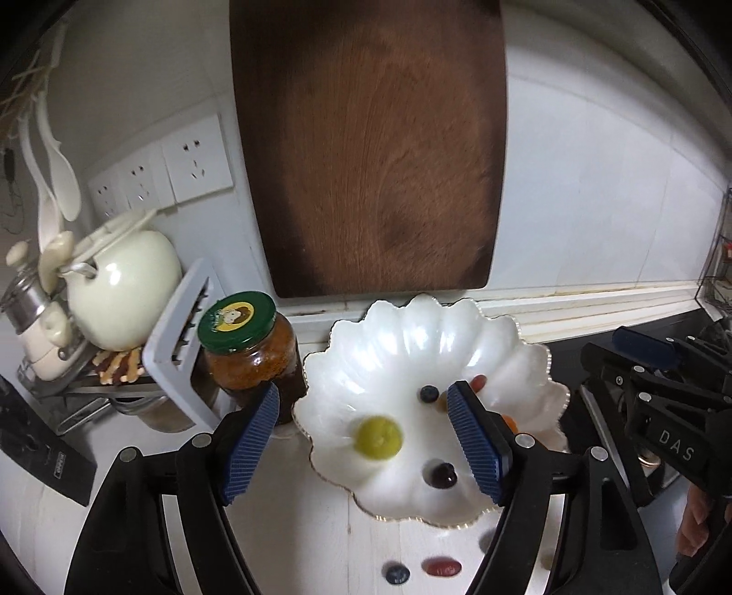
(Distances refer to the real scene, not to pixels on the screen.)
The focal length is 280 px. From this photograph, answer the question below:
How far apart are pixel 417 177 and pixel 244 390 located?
26.8 cm

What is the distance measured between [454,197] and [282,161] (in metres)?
0.179

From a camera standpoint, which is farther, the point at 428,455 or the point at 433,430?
the point at 433,430

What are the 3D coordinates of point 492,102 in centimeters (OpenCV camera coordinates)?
(12.7, -20.4, 19.7)

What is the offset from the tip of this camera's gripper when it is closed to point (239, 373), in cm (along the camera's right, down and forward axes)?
(-11.5, 2.3, 10.9)

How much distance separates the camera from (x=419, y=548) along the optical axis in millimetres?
194

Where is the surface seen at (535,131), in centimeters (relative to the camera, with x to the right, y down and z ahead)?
(20.3, -21.1, 23.3)

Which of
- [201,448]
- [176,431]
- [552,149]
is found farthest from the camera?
[176,431]

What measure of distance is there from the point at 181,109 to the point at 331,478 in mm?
408

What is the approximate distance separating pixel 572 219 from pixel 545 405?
0.851ft

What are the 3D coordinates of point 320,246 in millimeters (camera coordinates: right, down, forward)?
(-47, -72, 303)

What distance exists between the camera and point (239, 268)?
13.85 inches

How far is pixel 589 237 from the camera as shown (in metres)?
0.319

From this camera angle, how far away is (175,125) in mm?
216

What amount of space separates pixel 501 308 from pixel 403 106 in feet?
1.013

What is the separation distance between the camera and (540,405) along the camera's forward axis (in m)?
0.254

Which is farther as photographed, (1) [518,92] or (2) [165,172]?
(2) [165,172]

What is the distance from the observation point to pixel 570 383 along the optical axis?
306 millimetres

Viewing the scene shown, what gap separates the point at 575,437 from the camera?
9.70 inches

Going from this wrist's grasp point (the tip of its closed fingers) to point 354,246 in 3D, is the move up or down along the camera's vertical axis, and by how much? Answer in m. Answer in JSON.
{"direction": "up", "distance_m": 0.105}

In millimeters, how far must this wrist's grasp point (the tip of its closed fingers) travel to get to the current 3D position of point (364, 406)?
203

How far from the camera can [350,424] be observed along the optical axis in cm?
29.6

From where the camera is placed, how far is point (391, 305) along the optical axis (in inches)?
14.55

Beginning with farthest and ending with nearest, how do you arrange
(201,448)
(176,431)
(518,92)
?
1. (176,431)
2. (518,92)
3. (201,448)

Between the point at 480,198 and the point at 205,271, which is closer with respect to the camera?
the point at 480,198

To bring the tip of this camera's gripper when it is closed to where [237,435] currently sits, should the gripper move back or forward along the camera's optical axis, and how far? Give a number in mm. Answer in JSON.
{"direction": "back", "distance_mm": 53}

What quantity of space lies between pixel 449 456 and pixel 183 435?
13.40 inches
